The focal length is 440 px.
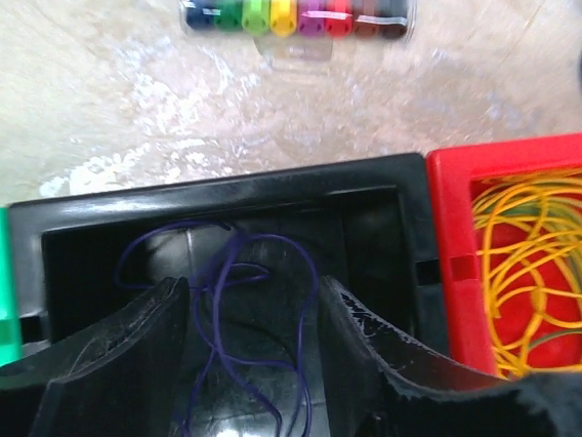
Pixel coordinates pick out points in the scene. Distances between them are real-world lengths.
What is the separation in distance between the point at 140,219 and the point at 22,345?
1.84 inches

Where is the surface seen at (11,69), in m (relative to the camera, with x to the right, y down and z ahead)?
(-0.128, -0.068, 0.194)

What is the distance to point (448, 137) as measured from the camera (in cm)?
21.1

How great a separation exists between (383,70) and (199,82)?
0.087 meters

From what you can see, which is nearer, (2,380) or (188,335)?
(2,380)

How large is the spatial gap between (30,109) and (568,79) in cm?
25.5

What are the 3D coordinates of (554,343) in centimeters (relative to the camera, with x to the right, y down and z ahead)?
(12.2, 5.7, 20.7)

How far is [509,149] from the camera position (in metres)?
0.130

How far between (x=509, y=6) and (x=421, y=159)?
0.140m

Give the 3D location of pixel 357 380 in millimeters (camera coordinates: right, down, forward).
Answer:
(13, 32, 88)

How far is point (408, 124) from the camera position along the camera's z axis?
0.209 metres

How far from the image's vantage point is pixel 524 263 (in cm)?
20.3

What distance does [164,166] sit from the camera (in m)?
0.199

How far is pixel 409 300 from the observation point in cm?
12.9

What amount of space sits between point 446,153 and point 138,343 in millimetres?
95

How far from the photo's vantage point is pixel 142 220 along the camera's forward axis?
0.122 meters

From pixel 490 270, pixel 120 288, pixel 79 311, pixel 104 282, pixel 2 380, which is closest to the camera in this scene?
pixel 2 380

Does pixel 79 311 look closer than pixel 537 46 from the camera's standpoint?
Yes

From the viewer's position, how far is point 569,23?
0.711 ft

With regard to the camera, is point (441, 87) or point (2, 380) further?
point (441, 87)

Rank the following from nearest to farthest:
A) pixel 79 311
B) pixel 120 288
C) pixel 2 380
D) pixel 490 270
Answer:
pixel 2 380
pixel 79 311
pixel 120 288
pixel 490 270

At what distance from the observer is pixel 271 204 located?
4.91 inches

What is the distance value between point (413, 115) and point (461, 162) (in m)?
0.089
